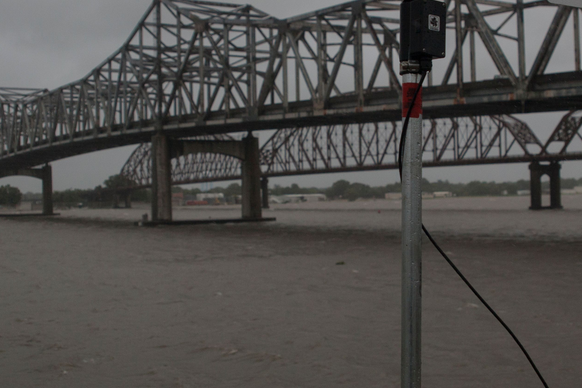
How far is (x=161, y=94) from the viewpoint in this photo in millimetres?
62717

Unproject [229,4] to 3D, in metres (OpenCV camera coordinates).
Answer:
(-5.35, -16.87, 68.56)

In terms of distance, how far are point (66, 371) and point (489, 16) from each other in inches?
1210

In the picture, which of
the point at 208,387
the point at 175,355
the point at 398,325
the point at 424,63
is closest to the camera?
the point at 424,63

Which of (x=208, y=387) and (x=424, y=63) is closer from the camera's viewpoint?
(x=424, y=63)

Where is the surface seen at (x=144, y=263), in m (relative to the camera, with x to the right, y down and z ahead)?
(-5.22, 2.50, 28.12)

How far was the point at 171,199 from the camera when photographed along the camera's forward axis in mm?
62713

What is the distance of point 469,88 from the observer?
33.5 m

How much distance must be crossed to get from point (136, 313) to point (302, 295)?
4.07 meters

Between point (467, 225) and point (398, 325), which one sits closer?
point (398, 325)

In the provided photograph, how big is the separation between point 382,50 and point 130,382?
32.1m

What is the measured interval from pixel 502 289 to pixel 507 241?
1763 centimetres

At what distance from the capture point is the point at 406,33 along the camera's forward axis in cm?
352

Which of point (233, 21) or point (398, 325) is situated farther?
point (233, 21)

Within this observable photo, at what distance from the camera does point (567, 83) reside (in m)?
28.7

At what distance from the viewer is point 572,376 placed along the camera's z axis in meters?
9.53

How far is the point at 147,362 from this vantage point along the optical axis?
11.3m

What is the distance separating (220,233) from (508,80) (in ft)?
74.1

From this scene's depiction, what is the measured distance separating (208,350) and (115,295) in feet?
25.1

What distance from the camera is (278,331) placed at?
13510mm

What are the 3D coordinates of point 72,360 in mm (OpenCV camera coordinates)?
(-3163, 2429, 11541)

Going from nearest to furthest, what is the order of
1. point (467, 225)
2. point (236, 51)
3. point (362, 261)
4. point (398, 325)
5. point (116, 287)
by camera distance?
point (398, 325)
point (116, 287)
point (362, 261)
point (467, 225)
point (236, 51)

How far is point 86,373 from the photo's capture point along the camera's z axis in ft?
35.0
